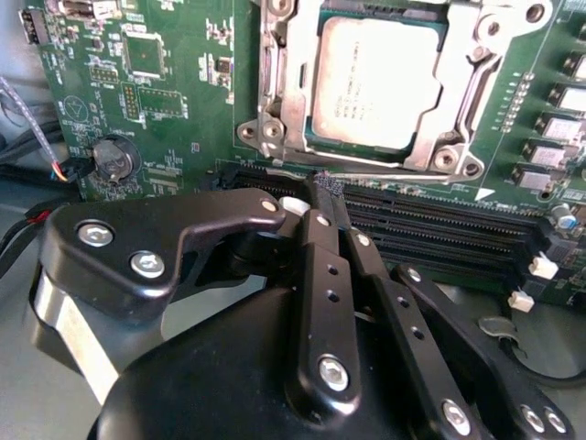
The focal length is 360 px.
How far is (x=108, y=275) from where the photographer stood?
2.62 inches

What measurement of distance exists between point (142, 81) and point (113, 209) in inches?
3.76

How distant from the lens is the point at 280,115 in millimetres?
143

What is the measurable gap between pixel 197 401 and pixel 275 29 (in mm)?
121

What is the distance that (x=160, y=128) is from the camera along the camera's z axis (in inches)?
6.51

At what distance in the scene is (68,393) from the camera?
12.5 cm

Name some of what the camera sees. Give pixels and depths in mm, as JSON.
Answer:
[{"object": "cpu cover", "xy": [461, 102], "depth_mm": 129}, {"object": "round coin battery", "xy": [113, 159], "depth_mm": 173}, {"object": "thin metal locking lever", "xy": [403, 178], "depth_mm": 152}]

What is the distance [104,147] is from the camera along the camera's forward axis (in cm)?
17.0

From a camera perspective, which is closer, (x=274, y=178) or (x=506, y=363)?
(x=506, y=363)

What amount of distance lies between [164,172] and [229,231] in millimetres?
94

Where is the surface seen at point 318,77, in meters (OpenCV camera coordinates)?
(0.009, -0.051, 0.131)

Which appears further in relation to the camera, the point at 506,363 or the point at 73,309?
the point at 506,363

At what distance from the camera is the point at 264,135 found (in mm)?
150

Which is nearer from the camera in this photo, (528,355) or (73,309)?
(73,309)

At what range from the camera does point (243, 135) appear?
15.8 centimetres

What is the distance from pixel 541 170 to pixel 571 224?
2.7cm

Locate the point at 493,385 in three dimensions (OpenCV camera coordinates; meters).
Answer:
(0.048, 0.040, 0.086)

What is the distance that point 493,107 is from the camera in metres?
0.132
